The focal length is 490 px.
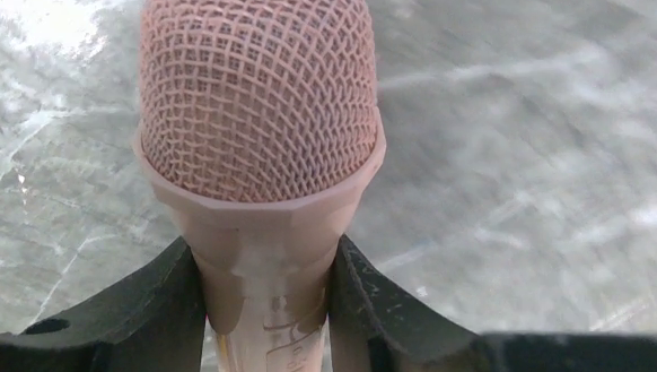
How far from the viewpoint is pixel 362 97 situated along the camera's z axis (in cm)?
8.9

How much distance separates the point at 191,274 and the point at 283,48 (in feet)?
0.192

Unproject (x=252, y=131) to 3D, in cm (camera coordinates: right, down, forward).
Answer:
(-1.3, -0.9, 8.0)

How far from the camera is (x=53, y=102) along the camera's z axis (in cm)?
14.1

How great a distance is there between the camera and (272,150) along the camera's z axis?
8.2 cm

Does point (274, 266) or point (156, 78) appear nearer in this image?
point (156, 78)

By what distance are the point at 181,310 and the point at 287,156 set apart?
41 millimetres

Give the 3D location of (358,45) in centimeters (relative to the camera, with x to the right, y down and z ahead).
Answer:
(0.5, -2.4, 8.5)

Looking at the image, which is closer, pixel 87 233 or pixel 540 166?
pixel 87 233

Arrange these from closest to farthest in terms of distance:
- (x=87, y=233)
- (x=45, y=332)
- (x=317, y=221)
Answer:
(x=45, y=332), (x=317, y=221), (x=87, y=233)

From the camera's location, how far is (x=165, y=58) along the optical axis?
77 millimetres

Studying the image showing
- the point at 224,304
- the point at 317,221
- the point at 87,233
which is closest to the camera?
the point at 317,221

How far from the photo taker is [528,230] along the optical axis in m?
0.211

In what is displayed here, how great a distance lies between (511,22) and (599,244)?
120 millimetres

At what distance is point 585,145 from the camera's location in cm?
19.2

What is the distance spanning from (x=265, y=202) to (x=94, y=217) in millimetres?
107

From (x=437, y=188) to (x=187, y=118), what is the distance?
128 mm

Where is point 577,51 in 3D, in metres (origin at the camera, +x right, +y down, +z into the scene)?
(0.084, -0.045, 0.169)

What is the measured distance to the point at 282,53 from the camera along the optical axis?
0.076m

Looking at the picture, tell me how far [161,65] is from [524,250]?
18.5 centimetres

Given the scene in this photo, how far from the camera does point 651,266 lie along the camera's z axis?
0.786 feet

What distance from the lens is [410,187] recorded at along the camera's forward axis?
0.610 feet

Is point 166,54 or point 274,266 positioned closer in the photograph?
point 166,54
